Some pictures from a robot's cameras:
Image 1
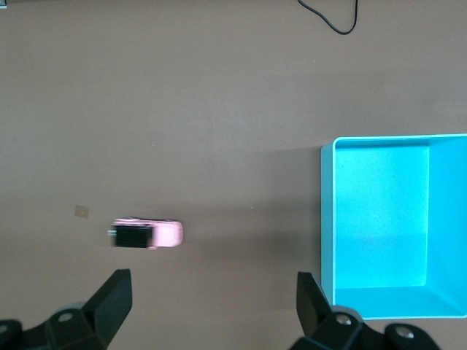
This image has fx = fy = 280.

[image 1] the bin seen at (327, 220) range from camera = 52 cm
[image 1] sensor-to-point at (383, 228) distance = 57 cm
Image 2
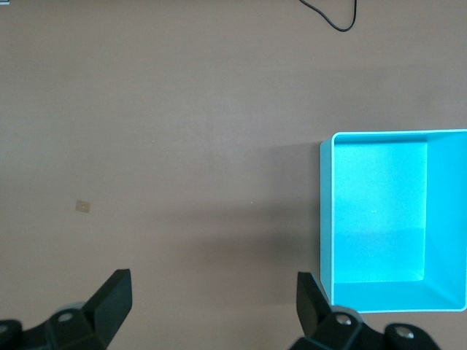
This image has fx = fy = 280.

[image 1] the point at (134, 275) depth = 58 cm
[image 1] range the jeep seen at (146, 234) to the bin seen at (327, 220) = 33 cm
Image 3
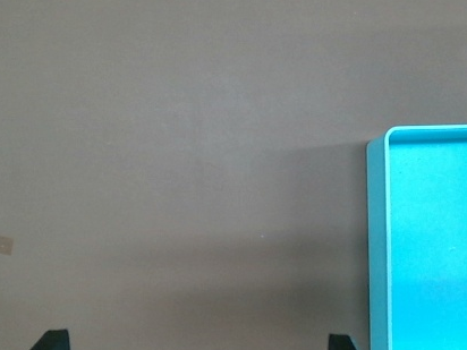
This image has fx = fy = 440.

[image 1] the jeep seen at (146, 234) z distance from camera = 51 cm
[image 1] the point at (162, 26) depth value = 55 cm
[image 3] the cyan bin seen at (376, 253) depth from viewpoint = 53 cm
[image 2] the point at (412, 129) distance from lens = 56 cm
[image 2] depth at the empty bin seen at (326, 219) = 52 cm
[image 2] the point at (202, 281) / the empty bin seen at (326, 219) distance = 28 cm
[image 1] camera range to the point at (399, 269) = 57 cm
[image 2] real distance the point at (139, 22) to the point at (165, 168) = 29 cm
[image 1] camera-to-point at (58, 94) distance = 56 cm
